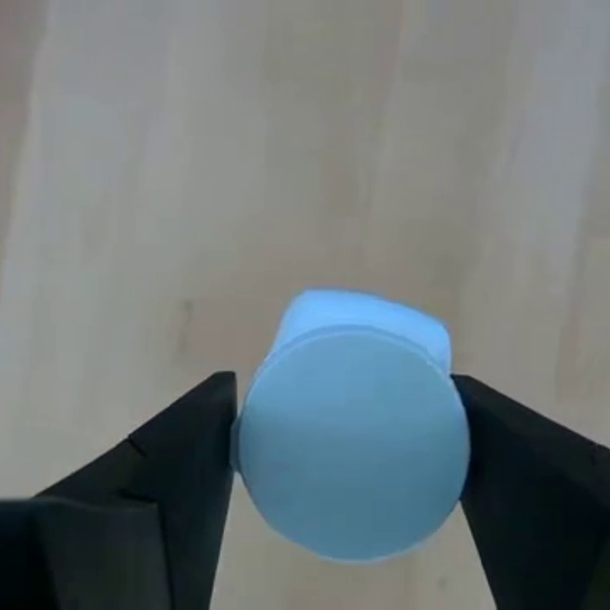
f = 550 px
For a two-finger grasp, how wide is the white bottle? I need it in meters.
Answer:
0.039 metres
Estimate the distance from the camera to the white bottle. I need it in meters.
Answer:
0.093 metres
